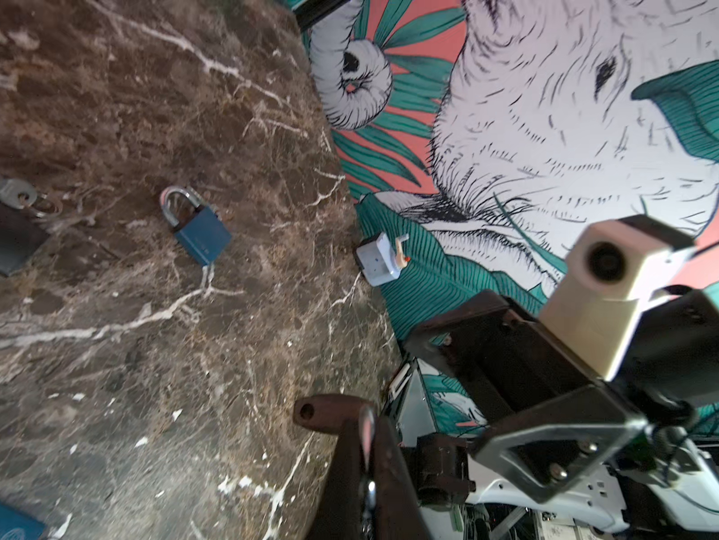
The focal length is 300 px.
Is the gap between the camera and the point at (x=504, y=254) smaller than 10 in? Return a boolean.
false

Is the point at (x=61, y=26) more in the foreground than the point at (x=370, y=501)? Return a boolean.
false

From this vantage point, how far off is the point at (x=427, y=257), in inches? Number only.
27

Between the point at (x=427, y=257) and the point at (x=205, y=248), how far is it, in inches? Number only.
20

